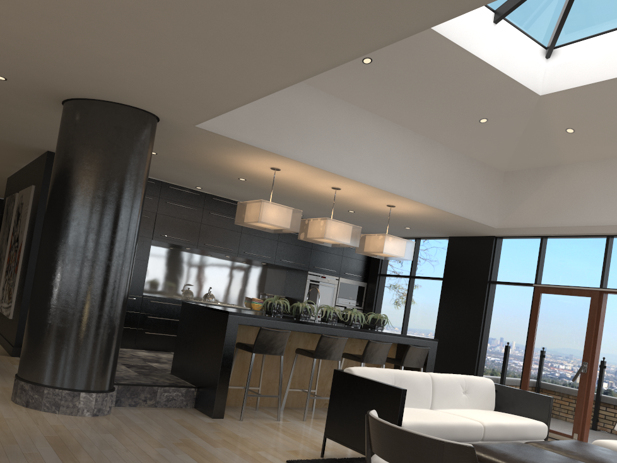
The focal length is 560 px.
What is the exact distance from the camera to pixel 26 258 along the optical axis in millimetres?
7439

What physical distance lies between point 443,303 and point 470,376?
146 inches

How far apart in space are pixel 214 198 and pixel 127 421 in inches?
181

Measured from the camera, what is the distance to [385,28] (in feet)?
9.96

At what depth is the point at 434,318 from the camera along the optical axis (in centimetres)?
926

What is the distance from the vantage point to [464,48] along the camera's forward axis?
5.60m

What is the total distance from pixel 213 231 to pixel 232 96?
4.60 meters

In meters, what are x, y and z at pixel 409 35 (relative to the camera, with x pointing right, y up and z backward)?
(0.54, 1.03, -3.07)

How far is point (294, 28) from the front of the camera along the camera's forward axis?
3189 millimetres

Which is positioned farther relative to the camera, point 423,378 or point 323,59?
point 423,378

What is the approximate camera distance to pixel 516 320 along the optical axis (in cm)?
805

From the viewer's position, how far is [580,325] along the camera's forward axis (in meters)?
7.19

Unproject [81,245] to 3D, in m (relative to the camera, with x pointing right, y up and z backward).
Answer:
(-1.96, -0.12, -4.82)

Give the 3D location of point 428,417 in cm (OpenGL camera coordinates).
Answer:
(96, -147, -431)

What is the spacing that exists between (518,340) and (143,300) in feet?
18.0

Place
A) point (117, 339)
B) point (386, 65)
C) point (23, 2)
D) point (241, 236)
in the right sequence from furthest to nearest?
point (241, 236), point (386, 65), point (117, 339), point (23, 2)

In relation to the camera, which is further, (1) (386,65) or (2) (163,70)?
(1) (386,65)

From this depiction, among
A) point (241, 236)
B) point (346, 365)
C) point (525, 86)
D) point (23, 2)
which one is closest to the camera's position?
point (23, 2)

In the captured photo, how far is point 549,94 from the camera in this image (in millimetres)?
6275

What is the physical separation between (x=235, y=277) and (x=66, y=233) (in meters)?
5.04

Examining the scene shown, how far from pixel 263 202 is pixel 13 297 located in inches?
160

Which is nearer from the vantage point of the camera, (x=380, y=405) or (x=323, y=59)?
(x=323, y=59)

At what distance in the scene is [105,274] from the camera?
15.9 ft
